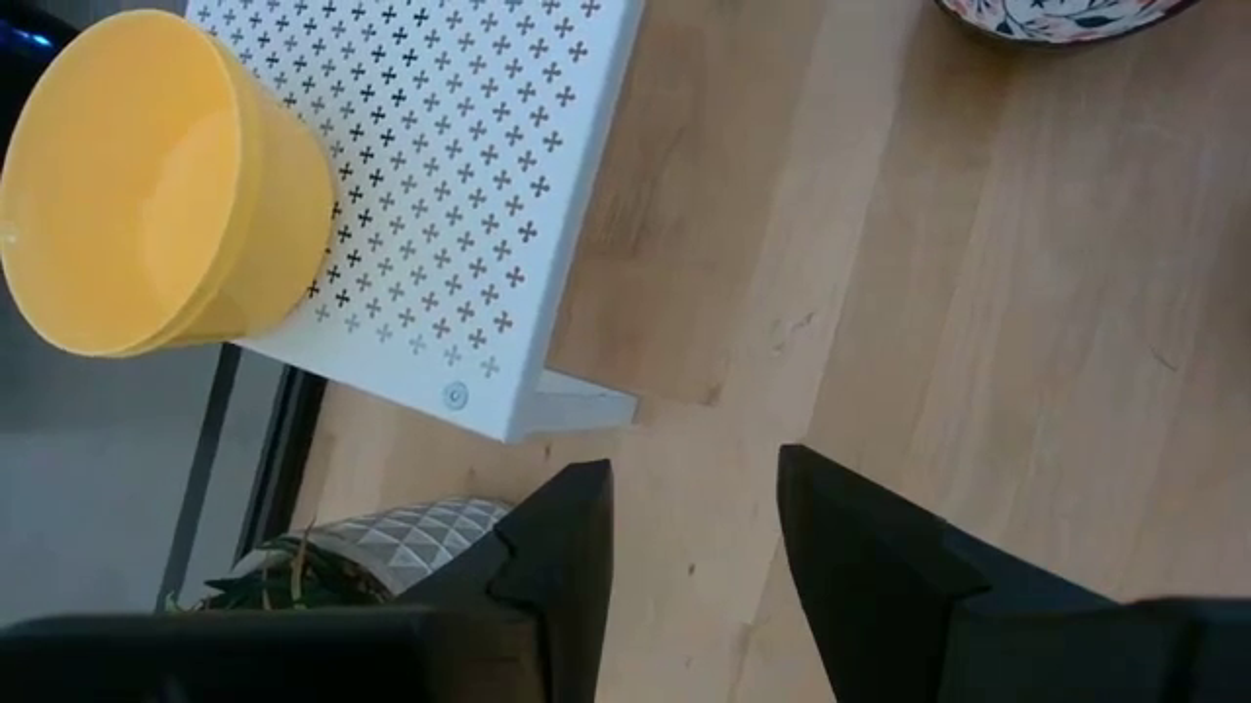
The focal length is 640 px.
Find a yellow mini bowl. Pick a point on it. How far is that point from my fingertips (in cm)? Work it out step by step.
Where the fingertips would meet: at (689, 468), depth ≈ 11.0 cm
Yellow mini bowl: at (167, 186), depth ≈ 25.7 cm
Ahead = object depth − fingertip depth = 25.7 − 11.0 = 14.7 cm
Right of the fingertips ≈ -20.0 cm
Down from the fingertips ≈ -8.9 cm
Distance = √(ahead² + right² + down²) = √(14.7² + (-20.0)² + (-8.9)²) = 26.4 cm
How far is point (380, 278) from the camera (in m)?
0.234
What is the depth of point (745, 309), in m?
0.325
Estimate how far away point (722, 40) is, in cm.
34.1
